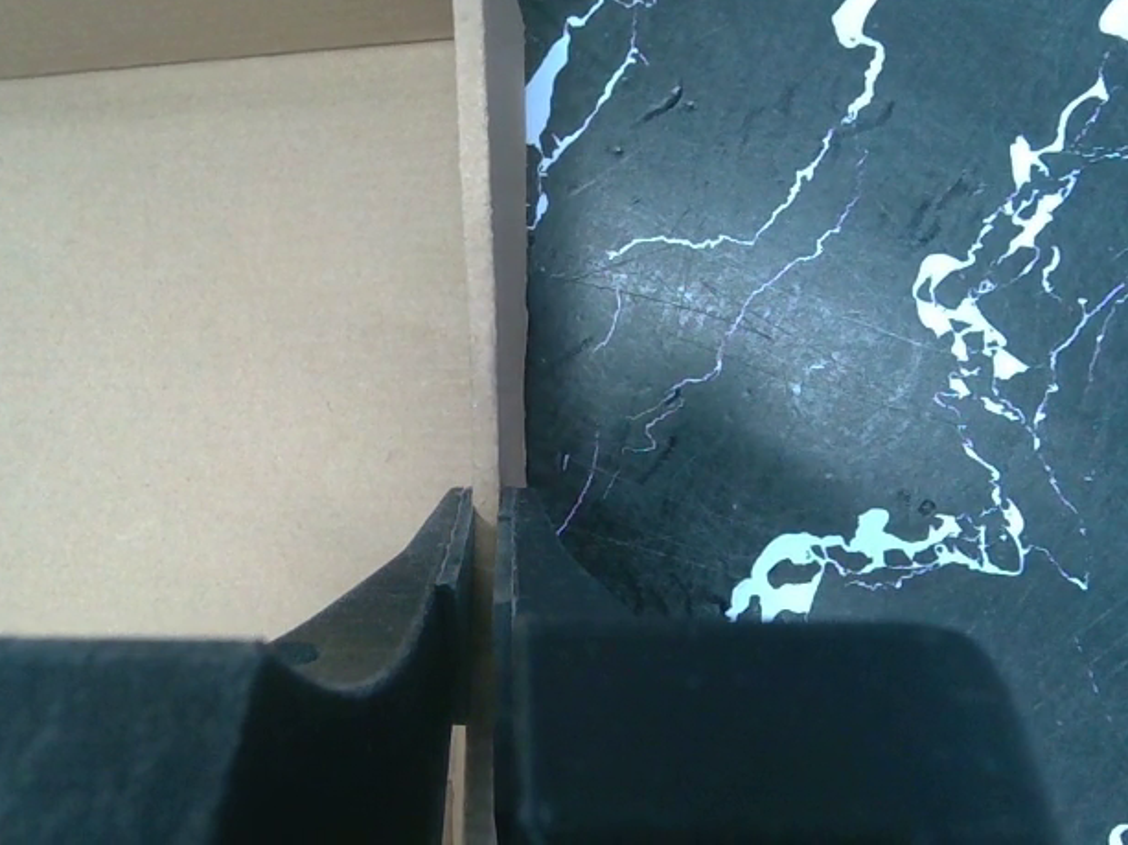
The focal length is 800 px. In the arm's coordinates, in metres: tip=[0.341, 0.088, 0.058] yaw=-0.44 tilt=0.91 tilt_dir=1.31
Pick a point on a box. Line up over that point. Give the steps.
Box: pixel (135, 190)
Spot straight below the gripper: (530, 488)
Error right in the image ≈ -0.101 m
Error up in the image ≈ 0.075 m
Image right, in the arm's axes = (cos(yaw), sin(yaw)) = (cos(-0.44), sin(-0.44)) = (0.905, -0.426)
Image up, in the arm's axes = (-sin(yaw), cos(yaw)) = (0.426, 0.905)
Move = error right * image right + error up * image up = -0.101 * (0.905, -0.426) + 0.075 * (0.426, 0.905) = (-0.059, 0.111) m
Target = tip + move = (0.341, 0.088) + (-0.059, 0.111) = (0.282, 0.199) m
Distance to move = sqrt((-0.059)^2 + 0.111^2) = 0.126 m
Lined up already (within 0.02 m)? 0.126 >= 0.02, so no
